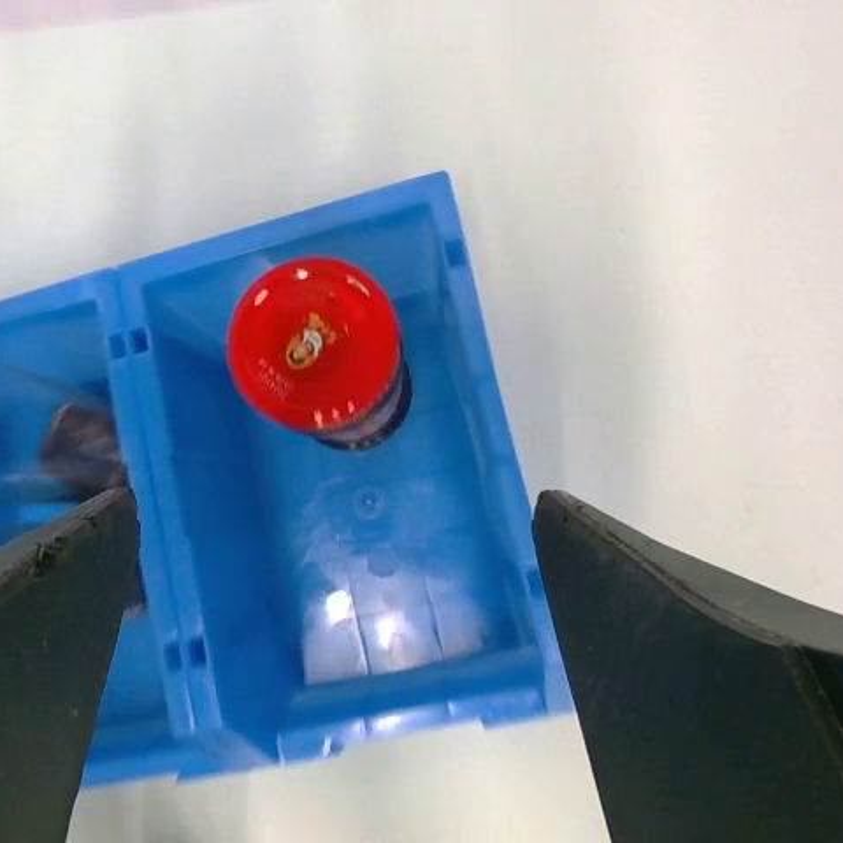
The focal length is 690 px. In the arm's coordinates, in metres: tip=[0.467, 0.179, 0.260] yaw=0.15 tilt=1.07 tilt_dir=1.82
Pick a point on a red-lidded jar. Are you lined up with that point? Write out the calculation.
Red-lidded jar: pixel (315, 343)
Spot straight below the gripper: (418, 528)
Error right in the picture ≈ -0.026 m
Error up in the picture ≈ 0.066 m
Picture right, in the arm's axes = (cos(yaw), sin(yaw)) = (cos(0.15), sin(0.15)) = (0.989, 0.149)
Picture up, in the arm's axes = (-sin(yaw), cos(yaw)) = (-0.149, 0.989)
Move = error right × picture right + error up × picture up = -0.026 × (0.989, 0.149) + 0.066 × (-0.149, 0.989) = (-0.036, 0.061) m
Target = tip + move = (0.467, 0.179) + (-0.036, 0.061) = (0.431, 0.240) m
Distance to move = √((-0.036)² + 0.061²) = 0.071 m
Lined up (within 0.02 m)? 0.071 ≥ 0.02, so no
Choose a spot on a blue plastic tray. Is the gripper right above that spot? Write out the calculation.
Blue plastic tray: pixel (345, 598)
Spot straight below the gripper: (418, 528)
Error right in the picture ≈ -0.041 m
Error up in the picture ≈ -0.037 m
Picture right, in the arm's axes = (cos(yaw), sin(yaw)) = (cos(0.15), sin(0.15)) = (0.989, 0.149)
Picture up, in the arm's axes = (-sin(yaw), cos(yaw)) = (-0.149, 0.989)
Move = error right × picture right + error up × picture up = -0.041 × (0.989, 0.149) + (-0.037) × (-0.149, 0.989) = (-0.035, -0.043) m
Target = tip + move = (0.467, 0.179) + (-0.035, -0.043) = (0.432, 0.136) m
Distance to move = √((-0.035)² + (-0.043)²) = 0.055 m
Lined up (within 0.02 m)? 0.055 ≥ 0.02, so no
